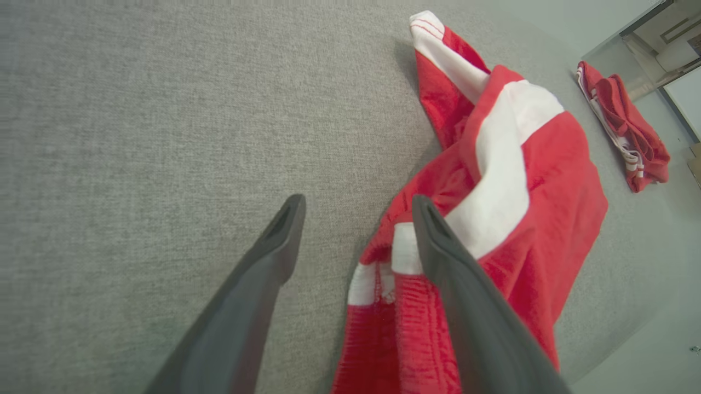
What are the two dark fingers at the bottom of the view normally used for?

They are used for grasping and holding things.

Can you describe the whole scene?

A large grey, fabric-like surface fills most of the view, with a rumpled red and white piece of fabric lying on it near two dark gripper fingers. A smaller folded red fabric item with some white sits toward the upper right. Some pale objects are partly visible past the surface in the top right corner.

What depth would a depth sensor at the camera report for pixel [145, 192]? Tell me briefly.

Approximately 10.5 centimetres.

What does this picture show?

A gripper's two dark fingers reach over a crumpled red and white cloth item on a grey surface, with another folded red item further away.

